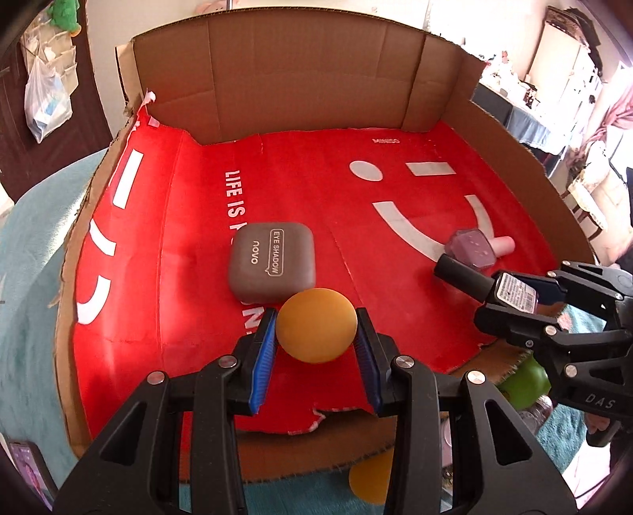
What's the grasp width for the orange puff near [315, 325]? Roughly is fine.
Roughly 4 centimeters
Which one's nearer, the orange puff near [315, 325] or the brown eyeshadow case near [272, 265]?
The orange puff
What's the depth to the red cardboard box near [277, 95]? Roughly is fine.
Roughly 20 centimeters
